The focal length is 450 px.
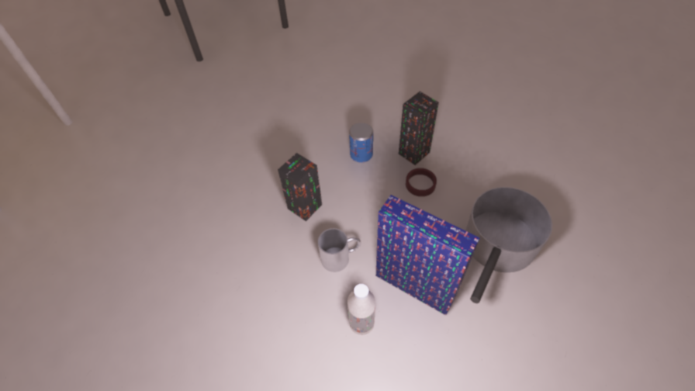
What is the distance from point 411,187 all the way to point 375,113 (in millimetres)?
353

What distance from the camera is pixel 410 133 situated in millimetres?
1314

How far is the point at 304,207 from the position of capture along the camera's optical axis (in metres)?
1.236

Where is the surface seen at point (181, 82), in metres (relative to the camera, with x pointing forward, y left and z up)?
(1.671, 0.621, 0.423)

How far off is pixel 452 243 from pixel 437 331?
0.314 meters

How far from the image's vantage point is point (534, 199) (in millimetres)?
1177

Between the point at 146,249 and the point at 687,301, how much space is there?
1.426m

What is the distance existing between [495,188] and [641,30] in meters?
1.152

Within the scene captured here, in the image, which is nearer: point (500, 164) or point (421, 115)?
point (421, 115)

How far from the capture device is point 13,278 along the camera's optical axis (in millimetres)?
1210

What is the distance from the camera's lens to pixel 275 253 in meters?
1.231

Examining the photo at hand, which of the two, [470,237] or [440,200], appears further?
[440,200]

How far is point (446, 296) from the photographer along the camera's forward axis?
3.396 feet

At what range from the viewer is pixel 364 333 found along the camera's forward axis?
1.081 m

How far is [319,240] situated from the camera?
1.137m

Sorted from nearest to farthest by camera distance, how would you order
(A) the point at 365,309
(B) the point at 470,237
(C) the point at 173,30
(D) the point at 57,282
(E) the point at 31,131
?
(B) the point at 470,237 → (A) the point at 365,309 → (D) the point at 57,282 → (E) the point at 31,131 → (C) the point at 173,30

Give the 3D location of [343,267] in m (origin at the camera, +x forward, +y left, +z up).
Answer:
(1.185, 0.011, -0.191)
